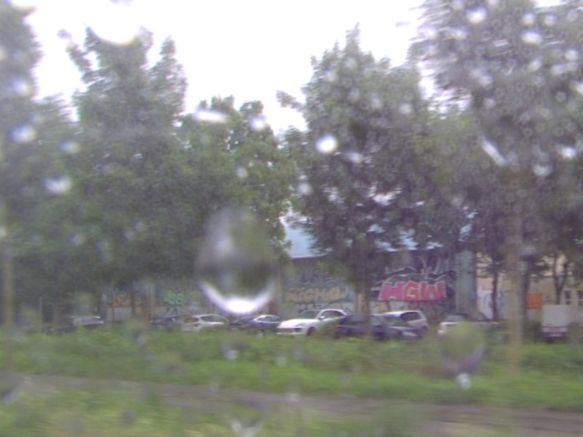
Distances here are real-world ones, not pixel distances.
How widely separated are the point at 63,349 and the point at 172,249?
6.23 m

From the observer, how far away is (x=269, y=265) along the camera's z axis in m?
45.2

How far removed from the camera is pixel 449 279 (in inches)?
1717

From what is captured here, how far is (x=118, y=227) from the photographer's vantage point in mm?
18873

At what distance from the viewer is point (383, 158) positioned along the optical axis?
73.3ft

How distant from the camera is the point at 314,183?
2348 cm

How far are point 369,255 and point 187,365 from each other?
8.12 meters

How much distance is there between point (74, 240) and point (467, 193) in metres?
9.93

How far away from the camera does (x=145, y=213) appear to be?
19051mm

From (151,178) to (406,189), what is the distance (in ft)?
26.2

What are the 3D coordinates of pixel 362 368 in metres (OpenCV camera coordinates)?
(1.43, 2.93, 14.93)

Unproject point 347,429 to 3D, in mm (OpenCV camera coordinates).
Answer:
(543, 2014, 7232)

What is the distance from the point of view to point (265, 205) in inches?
1721

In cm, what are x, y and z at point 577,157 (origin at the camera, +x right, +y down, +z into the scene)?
(480, -104, 1200)

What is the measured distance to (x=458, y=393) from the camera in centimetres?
1153

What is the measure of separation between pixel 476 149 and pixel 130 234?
10126mm

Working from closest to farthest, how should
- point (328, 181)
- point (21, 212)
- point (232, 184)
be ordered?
point (21, 212), point (232, 184), point (328, 181)

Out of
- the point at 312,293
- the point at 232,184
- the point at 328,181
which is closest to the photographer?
the point at 232,184

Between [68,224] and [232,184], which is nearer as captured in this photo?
[68,224]

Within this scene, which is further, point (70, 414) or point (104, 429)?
point (70, 414)

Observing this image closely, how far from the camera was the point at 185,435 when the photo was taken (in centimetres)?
799

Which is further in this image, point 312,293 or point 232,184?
point 312,293

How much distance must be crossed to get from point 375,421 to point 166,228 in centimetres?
1165
